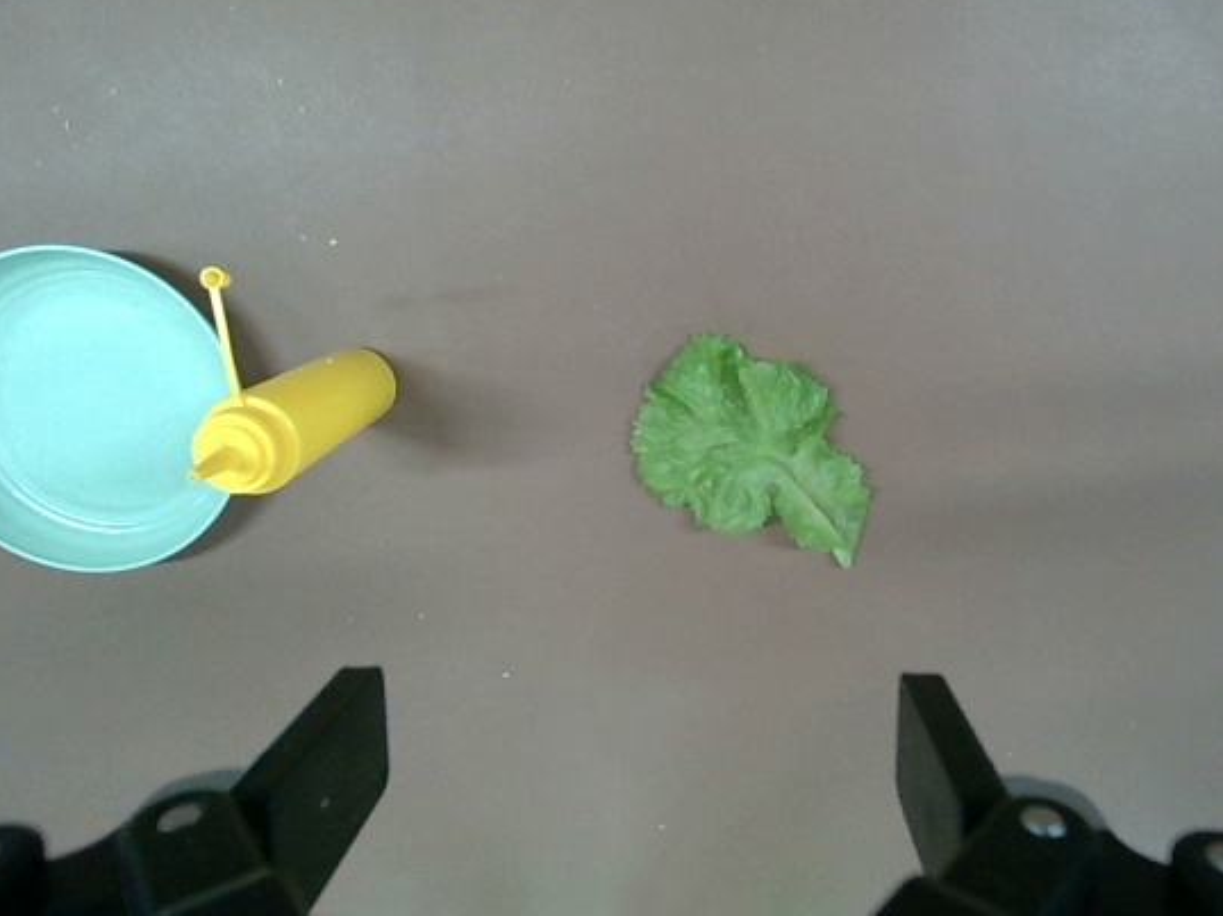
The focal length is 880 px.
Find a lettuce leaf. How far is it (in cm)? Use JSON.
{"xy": [730, 448], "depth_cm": 53.4}
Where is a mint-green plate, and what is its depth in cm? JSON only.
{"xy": [98, 364], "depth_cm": 52.7}
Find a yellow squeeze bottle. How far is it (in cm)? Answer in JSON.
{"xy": [260, 437], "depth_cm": 39.1}
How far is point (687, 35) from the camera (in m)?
0.50
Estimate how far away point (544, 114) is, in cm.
50.7
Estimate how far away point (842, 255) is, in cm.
52.4
